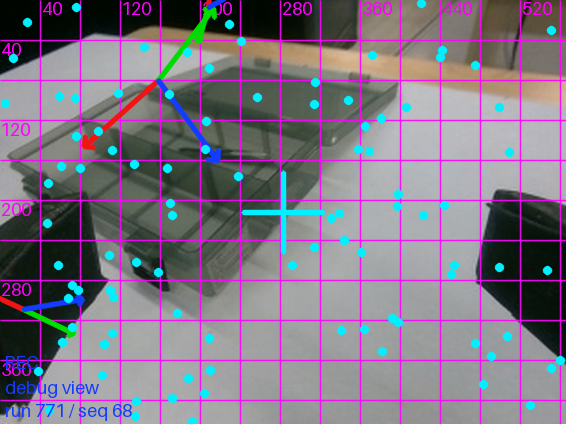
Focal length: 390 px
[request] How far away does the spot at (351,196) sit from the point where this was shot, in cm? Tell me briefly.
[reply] Roughly 26.8 cm from the viewpoint.
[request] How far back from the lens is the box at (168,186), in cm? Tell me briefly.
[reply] 29.2 cm, roughly.
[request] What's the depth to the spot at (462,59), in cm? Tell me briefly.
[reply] About 207.2 cm.
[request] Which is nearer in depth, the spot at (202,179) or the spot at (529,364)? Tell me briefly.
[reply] The spot at (529,364) is the nearer one.
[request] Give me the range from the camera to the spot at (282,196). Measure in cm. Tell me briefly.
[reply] Somewhere near 24.1 cm.
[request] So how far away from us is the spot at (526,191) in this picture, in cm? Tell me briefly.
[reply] I'd say 25.1 cm.
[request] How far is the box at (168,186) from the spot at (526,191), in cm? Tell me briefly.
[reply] Looks like 24.5 cm.
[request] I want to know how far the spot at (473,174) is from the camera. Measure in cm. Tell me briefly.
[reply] That's 27.2 cm.
